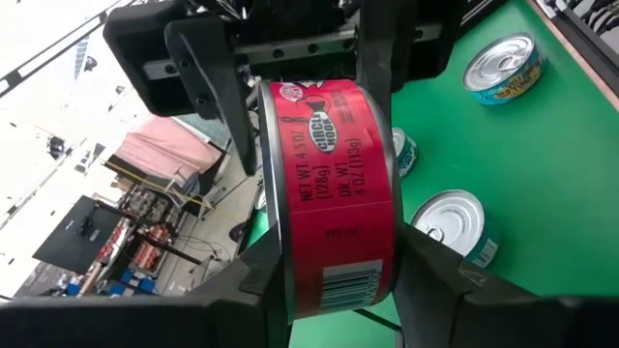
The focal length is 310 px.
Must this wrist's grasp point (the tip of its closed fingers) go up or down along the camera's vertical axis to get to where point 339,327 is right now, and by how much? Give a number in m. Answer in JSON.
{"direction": "down", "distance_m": 0.171}

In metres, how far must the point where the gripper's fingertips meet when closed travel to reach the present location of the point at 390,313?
0.280

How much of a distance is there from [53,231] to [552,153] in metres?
3.609

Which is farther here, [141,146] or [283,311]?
[141,146]

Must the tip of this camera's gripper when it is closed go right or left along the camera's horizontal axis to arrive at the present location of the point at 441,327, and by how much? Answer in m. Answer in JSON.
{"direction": "right", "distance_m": 0.017}

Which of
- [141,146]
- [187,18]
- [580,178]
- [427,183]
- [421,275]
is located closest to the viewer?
[421,275]

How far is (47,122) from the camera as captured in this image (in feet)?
14.828

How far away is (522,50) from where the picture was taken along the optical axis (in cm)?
35.0

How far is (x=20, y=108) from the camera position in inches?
170.89

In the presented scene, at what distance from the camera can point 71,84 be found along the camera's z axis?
4635 mm

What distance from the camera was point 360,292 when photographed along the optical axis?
0.089 meters

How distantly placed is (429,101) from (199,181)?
542.8 cm

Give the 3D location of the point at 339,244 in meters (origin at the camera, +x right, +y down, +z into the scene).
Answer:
(0.007, 0.017, 0.080)

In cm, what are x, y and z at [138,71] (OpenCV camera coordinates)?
(-9.4, -5.7, 16.8)

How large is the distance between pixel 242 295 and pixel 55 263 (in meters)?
3.555

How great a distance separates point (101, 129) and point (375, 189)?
5.873m

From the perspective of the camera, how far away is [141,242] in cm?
323.4

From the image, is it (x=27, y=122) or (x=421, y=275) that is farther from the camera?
(x=27, y=122)

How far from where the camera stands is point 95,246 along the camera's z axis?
2.916m

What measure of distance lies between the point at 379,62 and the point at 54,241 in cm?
356.5

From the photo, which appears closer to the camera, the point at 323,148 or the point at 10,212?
the point at 323,148

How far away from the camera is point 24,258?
403.4 cm

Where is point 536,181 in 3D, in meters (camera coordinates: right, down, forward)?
(0.211, 0.004, 0.293)

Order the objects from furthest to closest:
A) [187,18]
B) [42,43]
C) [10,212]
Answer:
1. [10,212]
2. [42,43]
3. [187,18]

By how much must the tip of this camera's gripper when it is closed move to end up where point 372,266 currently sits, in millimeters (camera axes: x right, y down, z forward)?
(6, 5, -25)

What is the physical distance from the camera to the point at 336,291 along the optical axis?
8.6 centimetres

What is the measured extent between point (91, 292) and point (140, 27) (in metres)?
3.749
